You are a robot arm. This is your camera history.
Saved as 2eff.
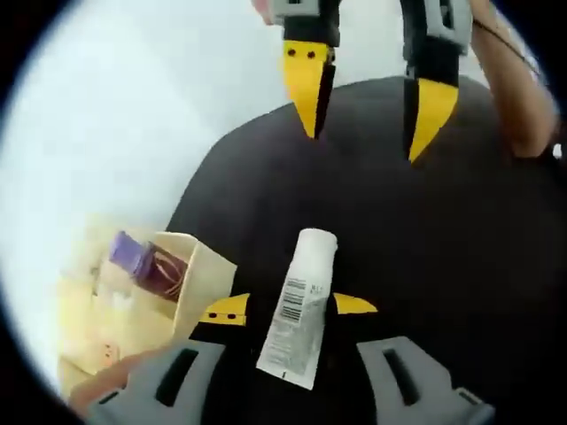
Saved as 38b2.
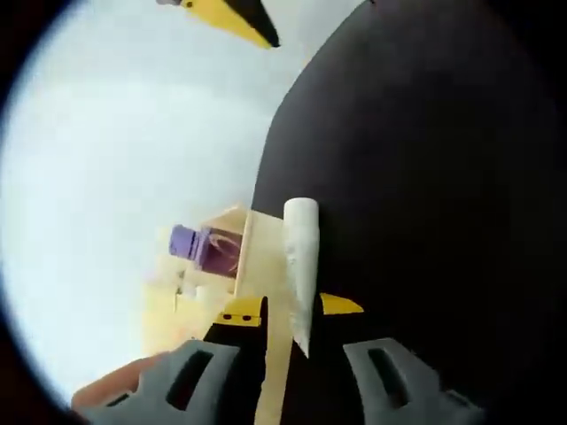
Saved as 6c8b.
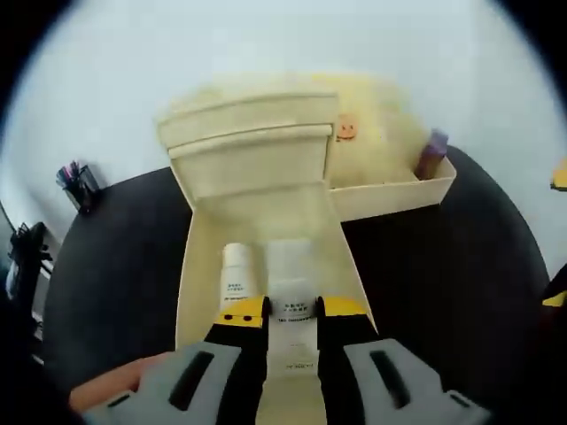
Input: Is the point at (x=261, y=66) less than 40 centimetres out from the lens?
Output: yep
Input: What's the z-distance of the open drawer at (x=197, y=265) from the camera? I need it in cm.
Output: 14.0
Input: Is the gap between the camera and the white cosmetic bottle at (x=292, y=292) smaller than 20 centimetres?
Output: yep
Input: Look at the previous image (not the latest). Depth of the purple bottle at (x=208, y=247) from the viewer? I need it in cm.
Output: 14.3
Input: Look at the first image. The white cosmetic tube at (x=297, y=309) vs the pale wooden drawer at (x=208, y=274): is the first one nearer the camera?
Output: yep
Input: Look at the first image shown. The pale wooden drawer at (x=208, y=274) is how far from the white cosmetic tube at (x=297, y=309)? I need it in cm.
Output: 8.1
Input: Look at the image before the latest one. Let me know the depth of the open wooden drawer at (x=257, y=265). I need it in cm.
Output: 13.7
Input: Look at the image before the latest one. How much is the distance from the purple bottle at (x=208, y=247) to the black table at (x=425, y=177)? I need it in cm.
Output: 15.7
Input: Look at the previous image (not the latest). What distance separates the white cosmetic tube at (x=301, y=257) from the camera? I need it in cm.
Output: 12.5
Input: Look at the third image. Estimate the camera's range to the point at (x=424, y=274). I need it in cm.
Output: 16.0
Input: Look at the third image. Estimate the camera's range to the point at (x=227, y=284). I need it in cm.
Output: 14.5
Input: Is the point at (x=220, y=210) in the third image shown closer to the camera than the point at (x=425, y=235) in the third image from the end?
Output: nope
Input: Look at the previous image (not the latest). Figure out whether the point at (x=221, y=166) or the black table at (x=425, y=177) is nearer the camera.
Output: black table at (x=425, y=177)
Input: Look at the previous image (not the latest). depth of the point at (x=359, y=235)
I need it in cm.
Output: 10.8
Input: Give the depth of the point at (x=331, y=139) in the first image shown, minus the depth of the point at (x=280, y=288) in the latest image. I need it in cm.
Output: 12.4
